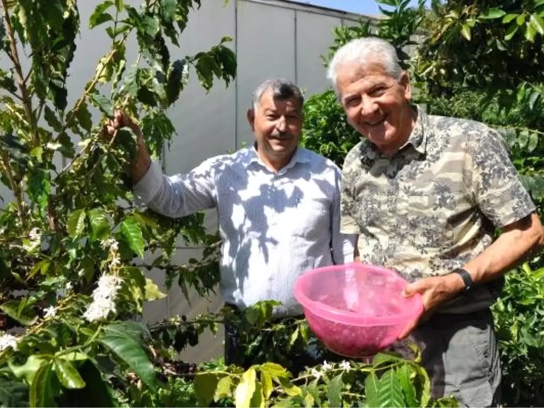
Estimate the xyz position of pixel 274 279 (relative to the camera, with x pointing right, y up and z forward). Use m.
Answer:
(0.01, -0.24, 2.08)

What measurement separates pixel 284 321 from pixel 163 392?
25.2 inches

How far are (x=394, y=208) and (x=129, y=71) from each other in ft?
2.49

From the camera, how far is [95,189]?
177cm

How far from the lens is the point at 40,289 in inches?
62.0

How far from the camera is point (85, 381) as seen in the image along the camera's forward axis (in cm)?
90

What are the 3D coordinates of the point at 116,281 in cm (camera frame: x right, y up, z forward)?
(-29, -14, 120)

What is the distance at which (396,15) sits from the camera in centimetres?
314

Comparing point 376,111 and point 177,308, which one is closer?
point 376,111

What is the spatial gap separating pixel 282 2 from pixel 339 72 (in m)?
3.70

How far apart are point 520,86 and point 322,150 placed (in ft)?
6.46

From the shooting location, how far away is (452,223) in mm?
1629

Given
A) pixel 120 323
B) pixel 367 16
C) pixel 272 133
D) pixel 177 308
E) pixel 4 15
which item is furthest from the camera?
pixel 367 16

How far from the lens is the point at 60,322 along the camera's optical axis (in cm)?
111

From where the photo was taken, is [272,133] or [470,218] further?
[272,133]

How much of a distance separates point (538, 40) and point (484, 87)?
28cm

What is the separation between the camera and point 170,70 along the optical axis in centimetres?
176

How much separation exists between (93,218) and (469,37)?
159cm

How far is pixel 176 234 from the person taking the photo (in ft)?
7.98

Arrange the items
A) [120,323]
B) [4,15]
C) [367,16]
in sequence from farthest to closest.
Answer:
[367,16] > [4,15] > [120,323]

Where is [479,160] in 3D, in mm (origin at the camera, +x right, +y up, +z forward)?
(501, 104, 1566)

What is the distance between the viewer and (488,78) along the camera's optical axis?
3.09m
